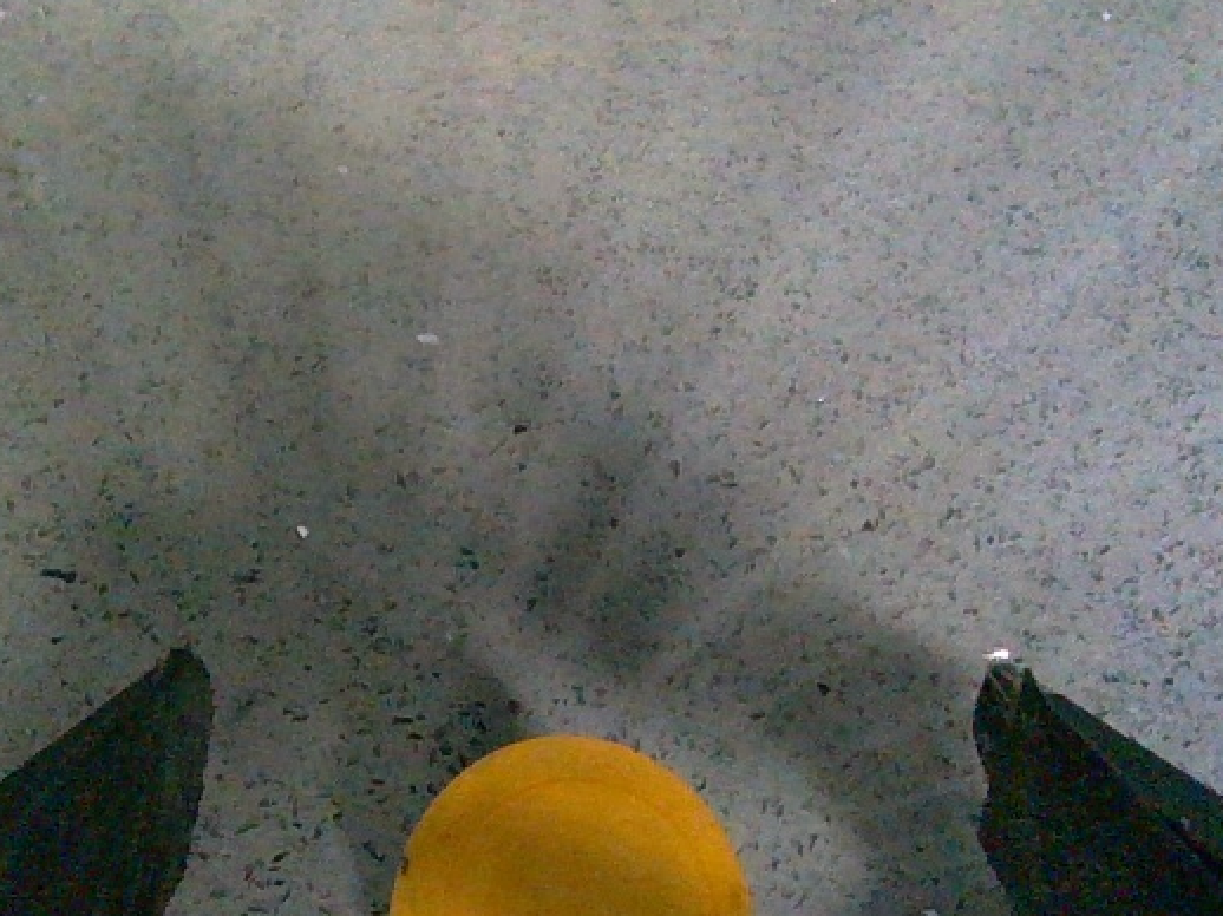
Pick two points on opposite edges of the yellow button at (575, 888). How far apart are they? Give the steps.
True span ≈ 3.7 cm
Edge pixels: (395, 888), (747, 888)
Span in pixels = 747 - 395 = 352 px
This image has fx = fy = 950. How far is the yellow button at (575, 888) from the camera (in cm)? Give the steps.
Distance from the camera = focal length · true span / span in pixels = 950 · 3.7 / 352 = 10.0 cm
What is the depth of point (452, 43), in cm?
27.9
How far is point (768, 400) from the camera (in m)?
0.224
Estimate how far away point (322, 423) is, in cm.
20.9
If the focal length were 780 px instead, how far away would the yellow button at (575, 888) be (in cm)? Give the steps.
Distance from the camera = focal length · true span / span in pixels = 780 · 3.7 / 352 = 8.2 cm
